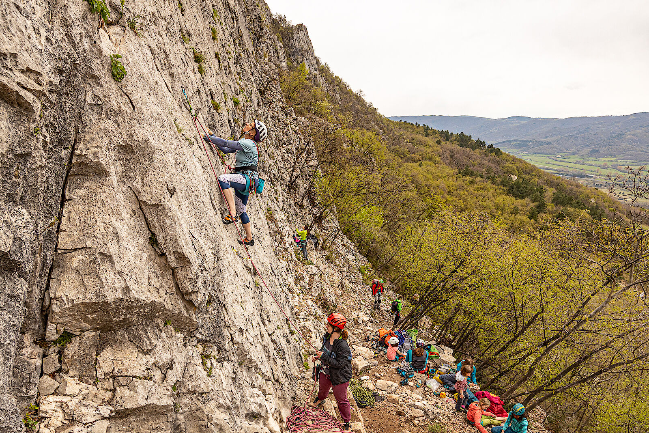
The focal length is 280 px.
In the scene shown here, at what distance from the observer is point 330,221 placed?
23.1 m

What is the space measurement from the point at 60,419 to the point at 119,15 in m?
5.43

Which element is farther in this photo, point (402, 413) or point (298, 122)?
point (298, 122)

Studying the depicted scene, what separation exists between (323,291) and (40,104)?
12.6 m

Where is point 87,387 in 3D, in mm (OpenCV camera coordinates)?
(-2657, 1918, 3148)

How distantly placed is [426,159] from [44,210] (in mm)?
80881

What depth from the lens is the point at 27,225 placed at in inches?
113

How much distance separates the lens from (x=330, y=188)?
73.2 ft

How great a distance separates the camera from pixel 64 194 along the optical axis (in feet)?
10.8

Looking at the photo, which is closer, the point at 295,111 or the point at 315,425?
the point at 315,425

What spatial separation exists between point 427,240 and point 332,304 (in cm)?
950

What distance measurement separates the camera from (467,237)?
16203 mm

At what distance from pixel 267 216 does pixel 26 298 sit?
8.85 m

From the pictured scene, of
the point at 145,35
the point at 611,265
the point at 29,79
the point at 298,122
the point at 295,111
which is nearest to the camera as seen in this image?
the point at 29,79

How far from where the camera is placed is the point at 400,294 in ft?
87.9

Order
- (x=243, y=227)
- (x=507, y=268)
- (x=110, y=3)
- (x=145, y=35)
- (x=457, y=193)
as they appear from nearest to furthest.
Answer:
(x=110, y=3) < (x=145, y=35) < (x=243, y=227) < (x=507, y=268) < (x=457, y=193)

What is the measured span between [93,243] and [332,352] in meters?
4.59

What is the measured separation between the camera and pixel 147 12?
5.34 meters

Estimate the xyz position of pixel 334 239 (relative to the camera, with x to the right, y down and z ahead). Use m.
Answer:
(0.77, 1.76, 21.72)

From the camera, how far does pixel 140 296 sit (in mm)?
3562

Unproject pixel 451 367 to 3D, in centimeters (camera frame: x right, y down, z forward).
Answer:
(564, 671, 1247)

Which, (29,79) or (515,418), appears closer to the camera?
(29,79)

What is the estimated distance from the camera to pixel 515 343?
48.6ft
